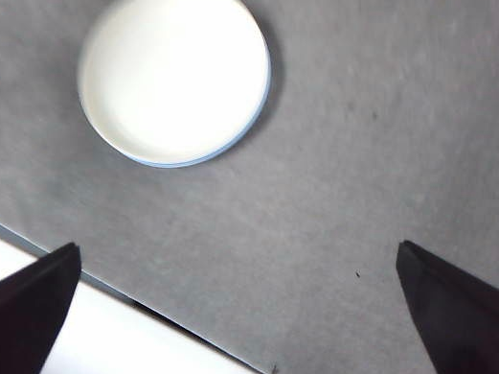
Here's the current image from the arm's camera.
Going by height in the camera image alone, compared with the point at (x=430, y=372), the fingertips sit higher.
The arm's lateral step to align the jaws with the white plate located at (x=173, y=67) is 7.3 centimeters left.
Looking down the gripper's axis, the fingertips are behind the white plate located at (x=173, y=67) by 38.1 centimeters.
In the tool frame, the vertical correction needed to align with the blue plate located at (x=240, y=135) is 6.8 centimeters down.
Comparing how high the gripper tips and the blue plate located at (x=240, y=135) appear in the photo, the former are lower.
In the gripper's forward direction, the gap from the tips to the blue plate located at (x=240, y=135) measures 30.3 centimeters.
